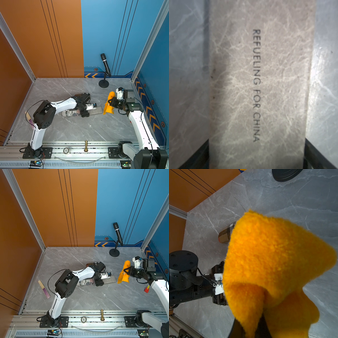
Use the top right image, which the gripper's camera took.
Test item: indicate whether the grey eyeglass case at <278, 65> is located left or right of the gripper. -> Easy: right.
